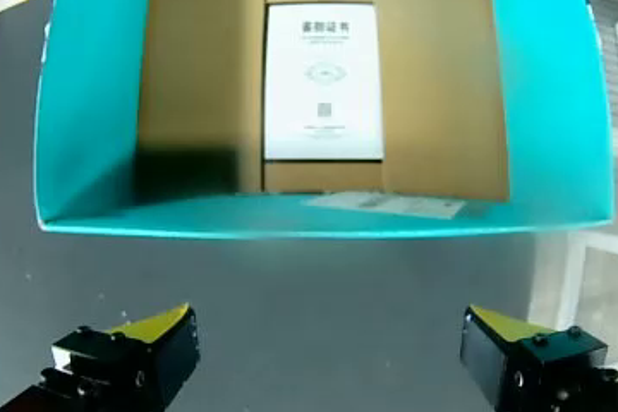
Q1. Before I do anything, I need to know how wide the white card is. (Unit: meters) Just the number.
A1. 0.113

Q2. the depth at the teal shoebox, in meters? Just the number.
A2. 0.226

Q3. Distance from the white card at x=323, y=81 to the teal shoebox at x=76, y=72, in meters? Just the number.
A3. 0.229

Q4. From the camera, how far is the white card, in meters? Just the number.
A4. 0.345

